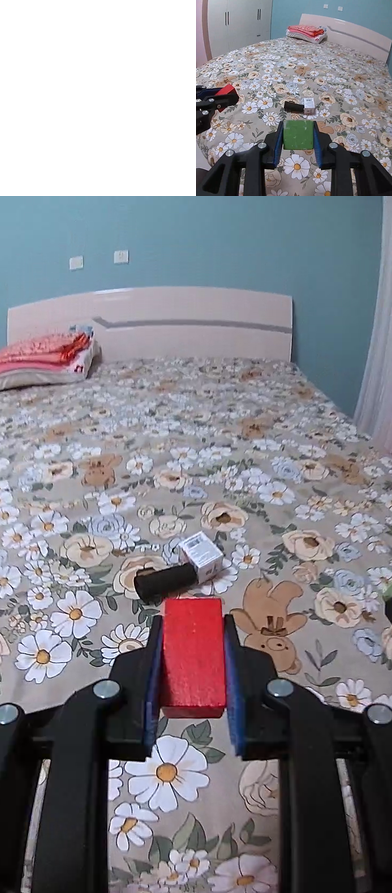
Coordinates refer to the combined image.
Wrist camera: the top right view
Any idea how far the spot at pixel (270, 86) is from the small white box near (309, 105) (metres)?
Around 0.252 metres, point to point.
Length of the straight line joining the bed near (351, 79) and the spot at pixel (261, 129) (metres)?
Approximately 0.722 metres.
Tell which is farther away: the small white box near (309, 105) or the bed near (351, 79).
My answer is the bed.
